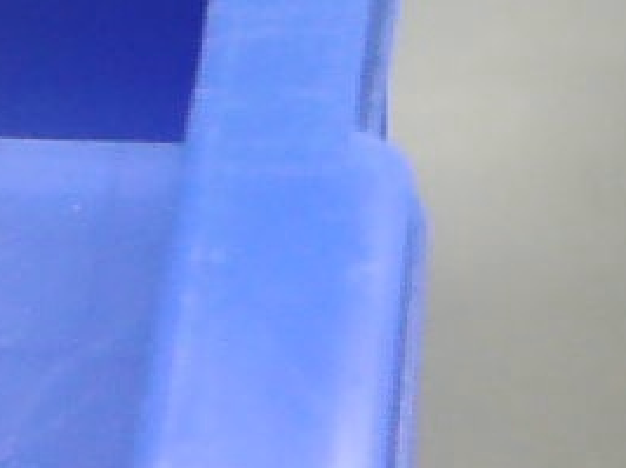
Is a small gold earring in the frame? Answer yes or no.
no
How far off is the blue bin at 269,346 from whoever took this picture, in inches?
roughly 3.9in
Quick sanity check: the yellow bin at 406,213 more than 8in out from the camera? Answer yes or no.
not found
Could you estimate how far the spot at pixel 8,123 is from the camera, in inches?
roughly 12.1in
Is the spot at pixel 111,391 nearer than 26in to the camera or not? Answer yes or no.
yes
